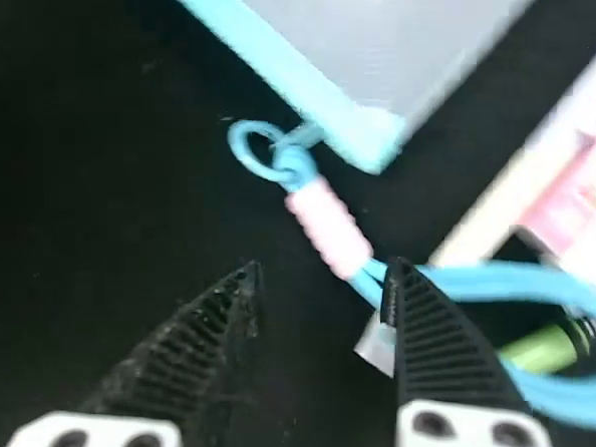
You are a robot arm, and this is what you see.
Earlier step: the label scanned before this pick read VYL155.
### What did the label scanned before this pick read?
VYL155

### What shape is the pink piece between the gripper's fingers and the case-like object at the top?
It is a short, ridged cylinder.

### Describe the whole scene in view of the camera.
Two black ridged gripper fingers reach in from the bottom over a dark surface. A blue cord with a pink ridged piece on it runs from a pale, blue-edged object at the top toward the right. Blurry pink, cream and green items sit along the right side.

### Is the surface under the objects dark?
Yes, it is dark.

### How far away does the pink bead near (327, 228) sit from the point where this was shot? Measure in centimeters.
15.6 cm

